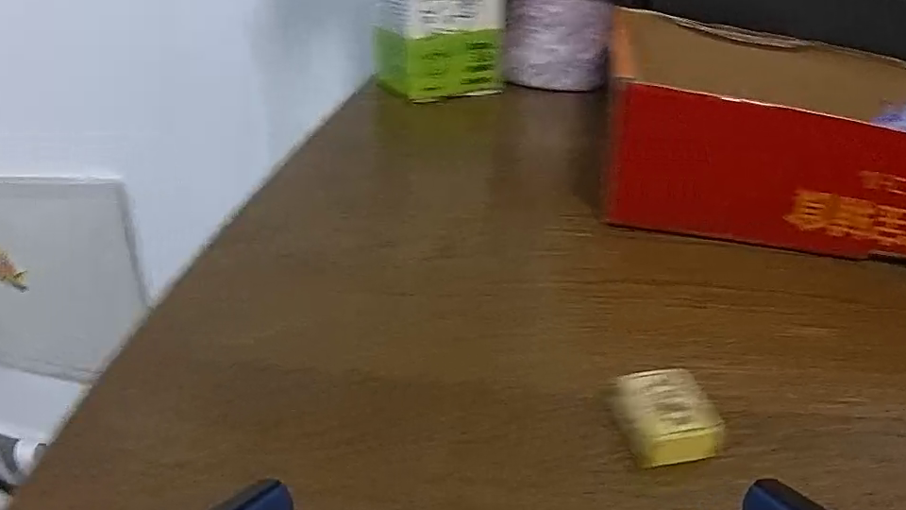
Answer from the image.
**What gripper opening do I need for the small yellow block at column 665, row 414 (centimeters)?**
2.8 centimeters.

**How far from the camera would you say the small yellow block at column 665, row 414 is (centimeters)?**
20.6 centimeters.

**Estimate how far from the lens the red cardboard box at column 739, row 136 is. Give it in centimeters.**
29.4 centimeters.

